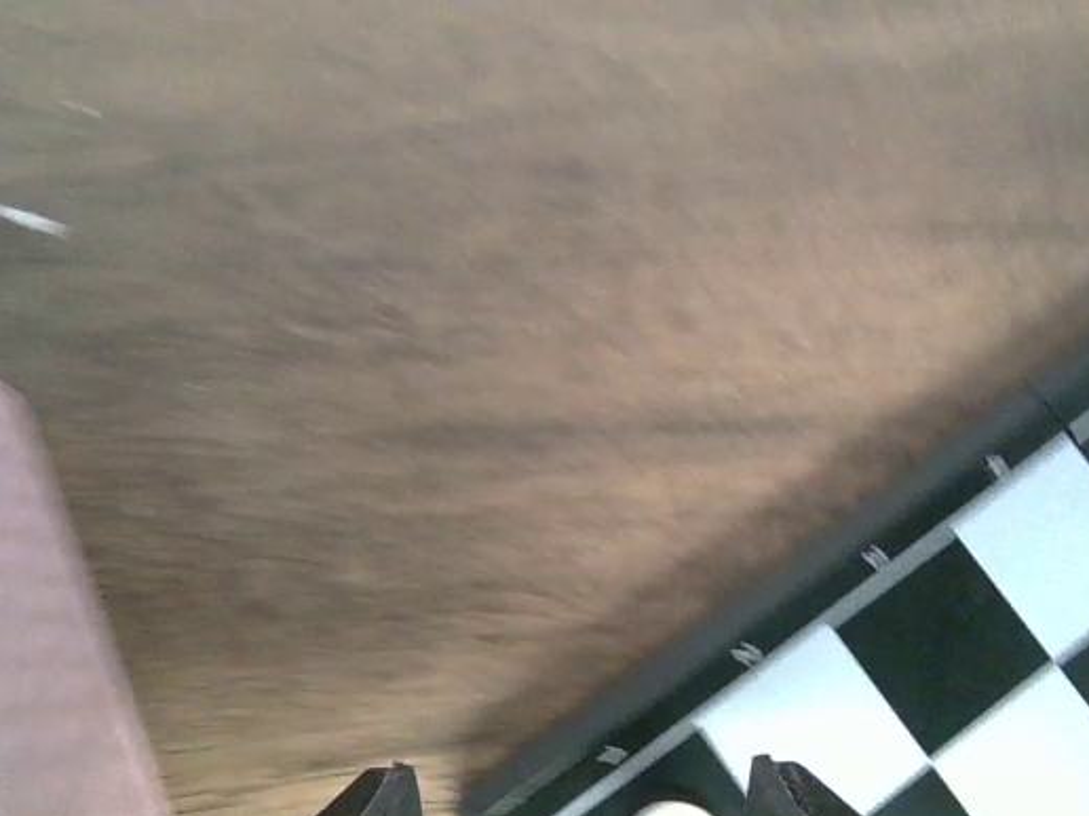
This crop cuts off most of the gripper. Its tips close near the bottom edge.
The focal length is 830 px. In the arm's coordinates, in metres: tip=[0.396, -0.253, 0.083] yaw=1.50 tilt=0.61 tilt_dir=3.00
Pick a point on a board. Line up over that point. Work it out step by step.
Board: pixel (1001, 663)
Spot straight below the gripper: (571, 754)
Gap right in the image ~ 0.082 m
Gap up in the image ~ 0.016 m
Image right, in the arm's axes = (cos(yaw), sin(yaw)) = (cos(1.50), sin(1.50)) = (0.071, 0.997)
Image up, in the arm's axes = (-sin(yaw), cos(yaw)) = (-0.997, 0.071)
Move = gap right * image right + gap up * image up = 0.082 * (0.071, 0.997) + 0.016 * (-0.997, 0.071) = (-0.010, 0.083) m
Target = tip + move = (0.396, -0.253) + (-0.010, 0.083) = (0.386, -0.170) m
Length of the move = sqrt((-0.010)**2 + 0.083**2) = 0.084 m
Lined up to begin with (within 0.02 m)? 0.084 >= 0.02, so no
